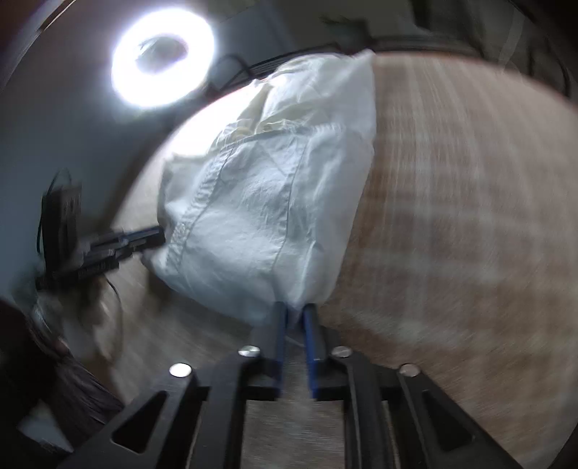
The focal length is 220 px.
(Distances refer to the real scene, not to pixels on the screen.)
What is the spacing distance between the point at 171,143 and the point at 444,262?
642 mm

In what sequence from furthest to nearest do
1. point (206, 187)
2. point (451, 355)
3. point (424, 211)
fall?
point (206, 187) > point (424, 211) > point (451, 355)

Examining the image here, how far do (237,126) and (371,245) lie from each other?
22.9 cm

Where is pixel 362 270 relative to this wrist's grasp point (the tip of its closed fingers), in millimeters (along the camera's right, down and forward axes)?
(48, -20, 14)

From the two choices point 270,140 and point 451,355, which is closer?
point 451,355

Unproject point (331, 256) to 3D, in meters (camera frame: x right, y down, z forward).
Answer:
(0.024, 0.006, 0.125)

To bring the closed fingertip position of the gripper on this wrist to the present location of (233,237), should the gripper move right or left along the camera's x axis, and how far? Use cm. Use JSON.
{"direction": "left", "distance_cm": 3.9}

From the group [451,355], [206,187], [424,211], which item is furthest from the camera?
[206,187]

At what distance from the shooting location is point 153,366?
18.7 cm

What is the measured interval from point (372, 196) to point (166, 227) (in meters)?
0.230

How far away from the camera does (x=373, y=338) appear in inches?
4.77

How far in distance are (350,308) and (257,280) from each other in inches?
2.46

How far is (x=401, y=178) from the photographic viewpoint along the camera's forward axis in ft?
0.517

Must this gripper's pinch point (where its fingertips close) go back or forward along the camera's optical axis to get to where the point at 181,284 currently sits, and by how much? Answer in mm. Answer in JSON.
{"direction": "forward", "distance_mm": 42}

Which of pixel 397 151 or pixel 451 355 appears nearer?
pixel 451 355

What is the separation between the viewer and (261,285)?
0.127 m

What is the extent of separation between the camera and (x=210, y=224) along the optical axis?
16.4 cm

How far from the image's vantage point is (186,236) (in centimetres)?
17.0

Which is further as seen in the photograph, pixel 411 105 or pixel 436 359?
pixel 411 105

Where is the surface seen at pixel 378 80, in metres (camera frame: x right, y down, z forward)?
(0.127, -0.238, 0.232)

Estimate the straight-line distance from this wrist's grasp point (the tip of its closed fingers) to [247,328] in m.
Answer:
0.055

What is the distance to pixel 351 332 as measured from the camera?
12.9 centimetres

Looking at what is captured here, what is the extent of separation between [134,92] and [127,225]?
39.7cm

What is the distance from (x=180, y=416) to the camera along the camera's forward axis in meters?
0.046

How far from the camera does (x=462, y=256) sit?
0.113 meters

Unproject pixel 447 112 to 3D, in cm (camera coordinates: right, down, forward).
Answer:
(17.4, -14.8, 16.2)

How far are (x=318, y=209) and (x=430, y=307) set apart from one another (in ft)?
0.303
